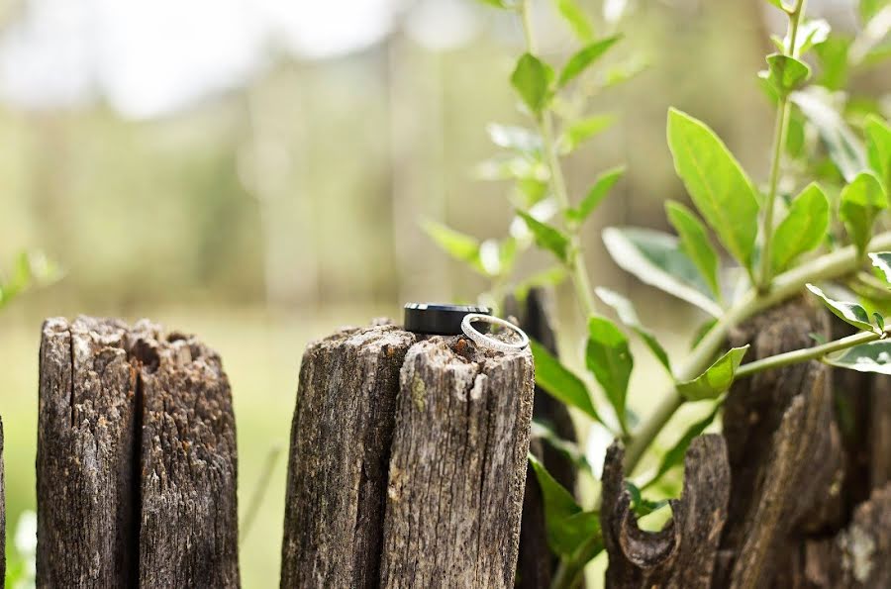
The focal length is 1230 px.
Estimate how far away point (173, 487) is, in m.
0.331
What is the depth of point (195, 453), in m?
0.335
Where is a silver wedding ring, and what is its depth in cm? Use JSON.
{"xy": [489, 339], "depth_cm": 31.7}
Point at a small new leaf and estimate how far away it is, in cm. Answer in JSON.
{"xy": [716, 184], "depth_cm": 37.0}
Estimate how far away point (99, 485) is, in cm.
32.5
